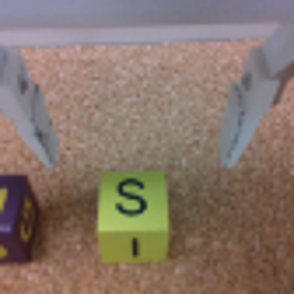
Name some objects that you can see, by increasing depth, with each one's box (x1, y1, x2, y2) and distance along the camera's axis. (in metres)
1. yellow-green letter cube: [98, 172, 168, 262]; 0.179 m
2. purple cube: [0, 175, 38, 262]; 0.179 m

